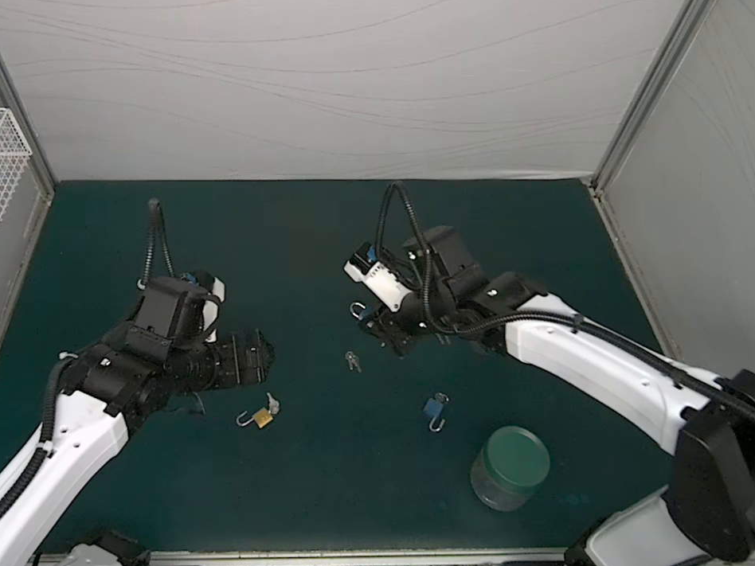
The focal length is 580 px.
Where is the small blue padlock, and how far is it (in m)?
(434, 406), 0.923 m
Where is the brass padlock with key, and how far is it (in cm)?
(263, 418), 90.1 cm
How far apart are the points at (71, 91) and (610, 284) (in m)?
1.082
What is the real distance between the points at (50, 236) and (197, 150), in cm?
33.9
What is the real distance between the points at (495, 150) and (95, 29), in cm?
81.1
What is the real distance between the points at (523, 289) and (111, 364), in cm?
42.7
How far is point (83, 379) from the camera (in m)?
0.536
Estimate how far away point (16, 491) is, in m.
0.449
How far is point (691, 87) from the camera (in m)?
1.005
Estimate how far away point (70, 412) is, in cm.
50.8
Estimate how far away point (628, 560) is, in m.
0.608
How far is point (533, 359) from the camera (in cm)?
58.0
